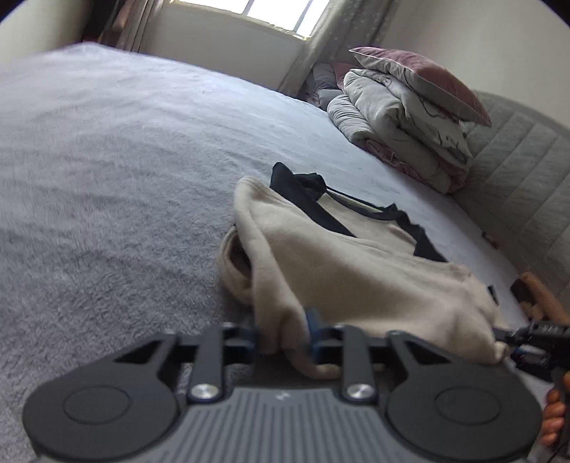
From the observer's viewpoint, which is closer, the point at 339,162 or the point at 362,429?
the point at 362,429

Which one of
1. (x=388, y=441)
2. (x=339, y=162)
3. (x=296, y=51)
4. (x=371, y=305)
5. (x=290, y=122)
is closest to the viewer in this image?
(x=388, y=441)

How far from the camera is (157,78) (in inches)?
23.55

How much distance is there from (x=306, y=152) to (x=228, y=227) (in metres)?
0.35

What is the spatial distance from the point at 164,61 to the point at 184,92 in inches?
31.60

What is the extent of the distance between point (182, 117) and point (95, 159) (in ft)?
0.74

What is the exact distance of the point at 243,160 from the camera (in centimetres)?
33.9

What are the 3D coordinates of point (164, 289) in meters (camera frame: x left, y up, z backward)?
(0.071, -0.023, -0.148)

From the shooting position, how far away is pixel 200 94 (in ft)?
1.91

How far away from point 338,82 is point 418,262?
2.06 meters

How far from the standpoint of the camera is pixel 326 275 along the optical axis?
0.17 metres

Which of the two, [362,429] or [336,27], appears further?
[336,27]

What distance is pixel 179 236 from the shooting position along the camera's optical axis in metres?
0.18

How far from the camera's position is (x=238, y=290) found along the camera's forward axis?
6.16 inches

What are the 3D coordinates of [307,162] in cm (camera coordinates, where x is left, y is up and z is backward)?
(-4.4, 15.5, -45.1)

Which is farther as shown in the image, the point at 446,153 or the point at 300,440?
the point at 446,153

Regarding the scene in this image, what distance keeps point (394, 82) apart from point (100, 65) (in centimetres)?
105.9

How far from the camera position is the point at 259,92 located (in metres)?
1.01

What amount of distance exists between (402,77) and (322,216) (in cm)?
81.4

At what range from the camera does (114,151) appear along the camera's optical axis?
0.23 metres

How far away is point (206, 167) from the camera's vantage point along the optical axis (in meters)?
0.28

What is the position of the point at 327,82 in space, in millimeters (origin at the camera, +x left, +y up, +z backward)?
(-370, 1370, -1843)

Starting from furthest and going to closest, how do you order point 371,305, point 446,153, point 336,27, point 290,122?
1. point 336,27
2. point 446,153
3. point 290,122
4. point 371,305
